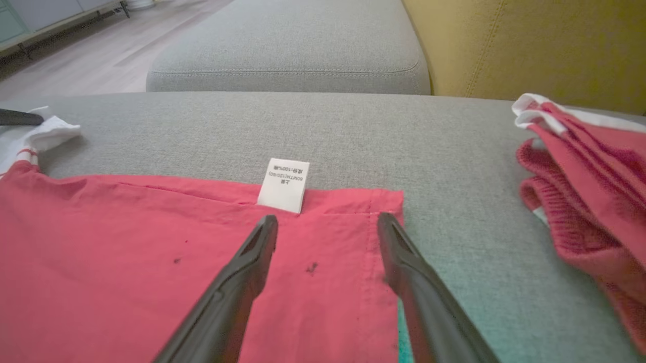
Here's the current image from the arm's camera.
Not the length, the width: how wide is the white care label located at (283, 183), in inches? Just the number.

1.1

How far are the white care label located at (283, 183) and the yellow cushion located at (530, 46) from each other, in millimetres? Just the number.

381

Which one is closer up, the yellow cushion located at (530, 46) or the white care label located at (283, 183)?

white care label

